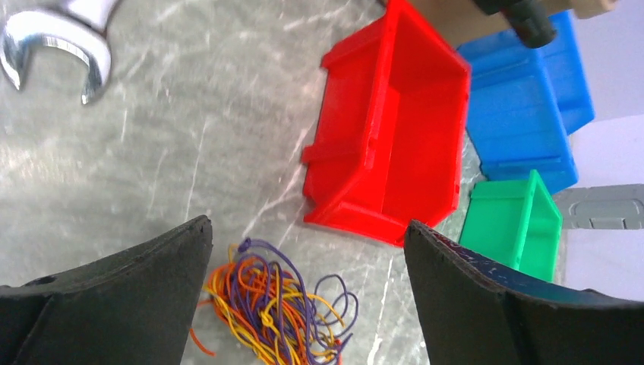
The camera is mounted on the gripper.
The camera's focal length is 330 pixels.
Operator: To drag the small green plastic bin near (512, 220) toward the middle of the image, which side of it do you hold, left or right?
Robot: left
Operator: To centre the big blue plastic bin near (531, 104) in view, should the wrist camera pan right or left?
Robot: right
